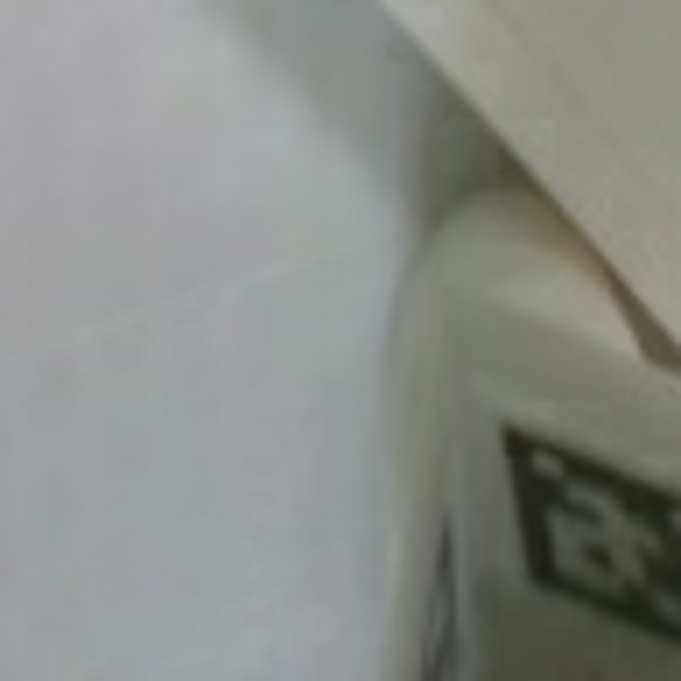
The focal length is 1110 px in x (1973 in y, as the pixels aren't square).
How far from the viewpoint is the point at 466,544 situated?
0.258ft

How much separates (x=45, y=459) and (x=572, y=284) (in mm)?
72

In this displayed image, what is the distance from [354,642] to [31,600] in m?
0.043

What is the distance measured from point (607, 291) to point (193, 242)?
0.180ft

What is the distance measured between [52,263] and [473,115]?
0.182 feet

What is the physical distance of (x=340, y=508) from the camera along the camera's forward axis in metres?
0.156

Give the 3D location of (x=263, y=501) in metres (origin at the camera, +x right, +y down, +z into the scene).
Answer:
(-0.010, 0.012, 0.156)

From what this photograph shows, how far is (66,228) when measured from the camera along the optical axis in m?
0.150

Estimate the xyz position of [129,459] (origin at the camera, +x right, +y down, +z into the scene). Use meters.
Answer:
(-0.028, 0.009, 0.155)

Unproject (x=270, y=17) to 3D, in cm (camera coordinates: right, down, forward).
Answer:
(-0.9, -2.3, 14.4)

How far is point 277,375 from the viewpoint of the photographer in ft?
0.502

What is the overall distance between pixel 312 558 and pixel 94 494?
2.9 centimetres

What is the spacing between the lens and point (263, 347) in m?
0.152

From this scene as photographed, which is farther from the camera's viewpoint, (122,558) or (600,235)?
(122,558)

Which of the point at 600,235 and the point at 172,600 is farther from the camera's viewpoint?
the point at 172,600

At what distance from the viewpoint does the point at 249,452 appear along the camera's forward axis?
0.508 ft

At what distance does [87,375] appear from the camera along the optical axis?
15.4 centimetres

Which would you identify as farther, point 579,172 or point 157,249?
point 157,249

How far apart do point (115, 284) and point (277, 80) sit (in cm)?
2.6

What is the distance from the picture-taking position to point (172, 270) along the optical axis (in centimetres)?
15.1

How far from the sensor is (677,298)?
123 mm
